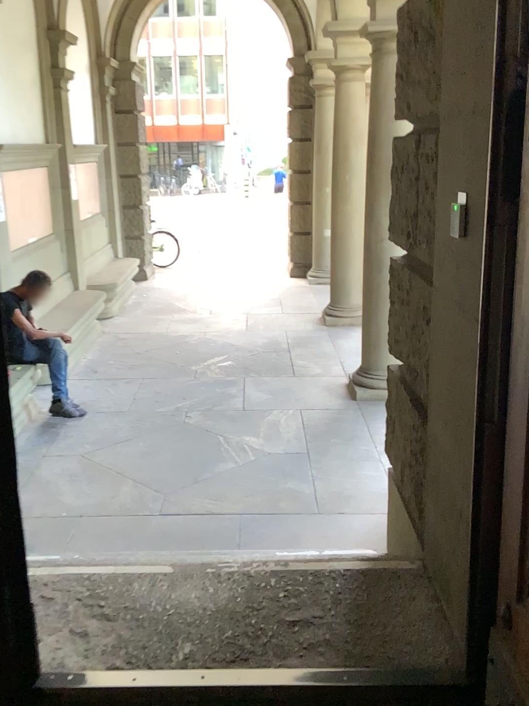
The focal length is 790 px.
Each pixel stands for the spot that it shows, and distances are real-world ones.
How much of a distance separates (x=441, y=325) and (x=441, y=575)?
791 millimetres

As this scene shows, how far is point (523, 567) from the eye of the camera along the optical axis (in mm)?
1664

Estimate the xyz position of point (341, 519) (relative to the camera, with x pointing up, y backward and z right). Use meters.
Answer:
(-0.97, -4.66, 0.45)

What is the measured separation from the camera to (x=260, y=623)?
2.41 m

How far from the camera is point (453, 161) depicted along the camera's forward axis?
8.35 feet

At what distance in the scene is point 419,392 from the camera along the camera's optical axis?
120 inches

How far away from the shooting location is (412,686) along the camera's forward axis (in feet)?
7.02

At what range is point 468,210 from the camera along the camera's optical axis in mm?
2066

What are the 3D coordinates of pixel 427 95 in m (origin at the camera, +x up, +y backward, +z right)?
(0.90, -2.77, 0.57)

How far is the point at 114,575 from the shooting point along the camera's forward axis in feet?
8.87

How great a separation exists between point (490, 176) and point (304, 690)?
1405mm

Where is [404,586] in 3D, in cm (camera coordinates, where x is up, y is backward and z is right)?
(-75, -259, 45)

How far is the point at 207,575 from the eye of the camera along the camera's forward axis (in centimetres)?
267

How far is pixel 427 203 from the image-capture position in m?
2.81
